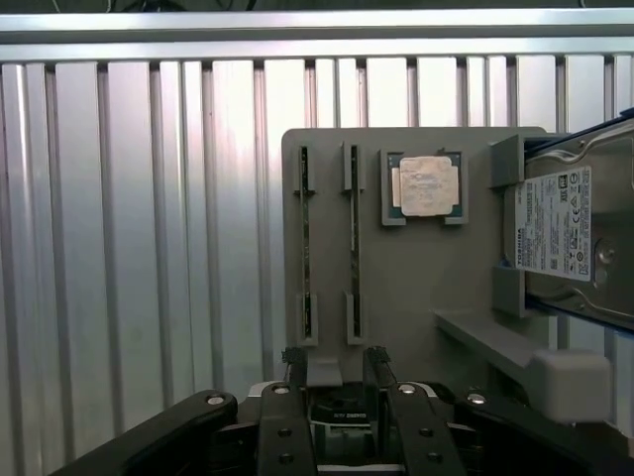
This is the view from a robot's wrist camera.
From this vantage point, how far off is the inner ram stick located at (355, 248)? Report lengths in millimeters. No need to be exact. -> 287
Let me check the distance from the tray located at (417, 288) to the inner ram stick located at (355, 248). Report lengths in millimeters. No need to be exact. -> 59
Distance between the spot at (291, 425) and the spot at (579, 395) please
Report lengths in millimeters. No need to be exact. -> 144
Can you estimate how far the spot at (123, 458) is from the spot at (516, 331)? Report lengths in millimeters. No need to be exact. -> 301
What distance is the tray located at (417, 288) from the camera at? Report lengths in millimeters. No need to be exact. -> 300
Give the 3D distance separating the spot at (590, 290) and the spot at (501, 227). Report lengths in millimeters. No need to be exact. -> 102
